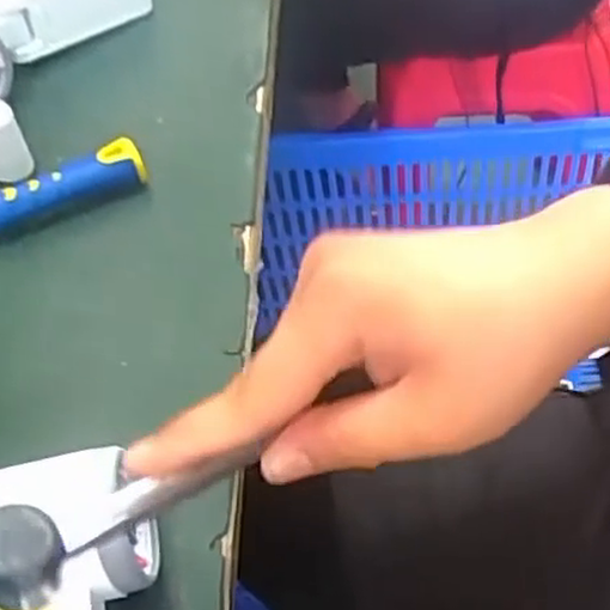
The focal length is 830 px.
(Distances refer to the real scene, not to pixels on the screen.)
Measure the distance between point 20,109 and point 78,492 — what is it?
316 millimetres

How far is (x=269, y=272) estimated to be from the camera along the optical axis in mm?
1206

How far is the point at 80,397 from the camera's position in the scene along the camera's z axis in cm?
41.0

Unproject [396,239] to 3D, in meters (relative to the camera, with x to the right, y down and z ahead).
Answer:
(0.034, -0.022, 0.304)

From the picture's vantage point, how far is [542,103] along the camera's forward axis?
3.538 ft

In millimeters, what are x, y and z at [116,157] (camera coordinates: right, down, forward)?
(-97, -74, 489)

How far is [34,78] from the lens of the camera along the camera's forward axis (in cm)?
57.7

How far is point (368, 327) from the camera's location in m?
0.267

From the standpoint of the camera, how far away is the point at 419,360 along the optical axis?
0.877 feet

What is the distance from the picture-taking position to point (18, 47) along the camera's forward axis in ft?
1.859

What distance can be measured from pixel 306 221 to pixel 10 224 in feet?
2.193

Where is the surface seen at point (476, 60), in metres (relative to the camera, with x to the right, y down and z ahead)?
(0.207, -0.278, 1.014)

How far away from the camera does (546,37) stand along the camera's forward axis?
0.997 metres

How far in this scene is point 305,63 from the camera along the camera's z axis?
0.994 m
